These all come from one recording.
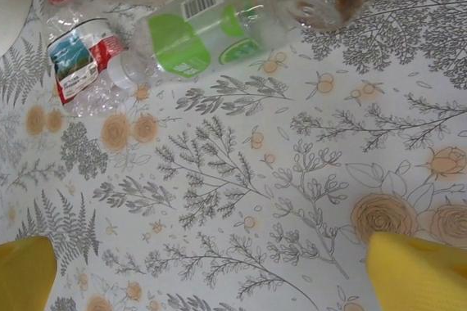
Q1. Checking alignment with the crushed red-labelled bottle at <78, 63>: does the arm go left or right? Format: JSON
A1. {"result": "left"}

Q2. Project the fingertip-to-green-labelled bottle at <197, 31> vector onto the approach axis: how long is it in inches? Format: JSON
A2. {"result_in": 6.8}

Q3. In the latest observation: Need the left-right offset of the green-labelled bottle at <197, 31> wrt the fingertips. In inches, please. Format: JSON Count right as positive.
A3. {"right_in": -0.3}

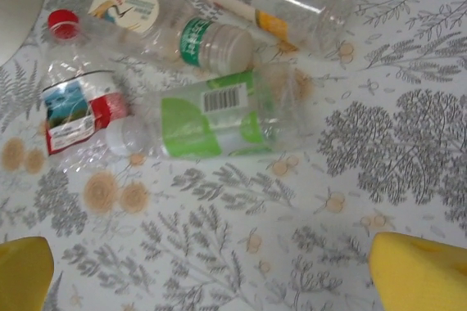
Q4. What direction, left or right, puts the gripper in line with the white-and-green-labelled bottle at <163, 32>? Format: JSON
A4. {"result": "left"}

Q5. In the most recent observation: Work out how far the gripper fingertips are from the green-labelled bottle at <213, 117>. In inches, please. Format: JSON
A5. {"result_in": 5.3}

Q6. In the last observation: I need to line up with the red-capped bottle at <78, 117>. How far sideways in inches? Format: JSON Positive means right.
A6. {"right_in": -4.8}

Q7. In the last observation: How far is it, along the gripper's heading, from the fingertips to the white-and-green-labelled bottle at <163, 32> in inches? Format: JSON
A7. {"result_in": 8.0}

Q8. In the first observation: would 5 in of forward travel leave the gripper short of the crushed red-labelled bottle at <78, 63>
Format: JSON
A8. {"result": true}

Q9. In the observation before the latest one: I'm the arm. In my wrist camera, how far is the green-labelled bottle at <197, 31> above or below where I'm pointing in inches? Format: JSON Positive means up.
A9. {"up_in": 1.5}

